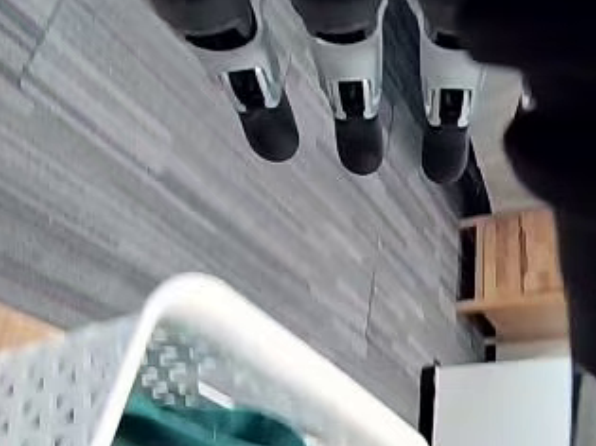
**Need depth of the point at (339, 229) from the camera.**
about 140.0 centimeters

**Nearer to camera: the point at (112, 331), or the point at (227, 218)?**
the point at (112, 331)

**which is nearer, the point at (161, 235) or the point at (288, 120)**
the point at (288, 120)

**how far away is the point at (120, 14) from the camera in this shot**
about 97.1 centimeters

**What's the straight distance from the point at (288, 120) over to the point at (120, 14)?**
about 89.3 centimeters

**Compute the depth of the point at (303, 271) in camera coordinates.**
about 124.5 centimeters

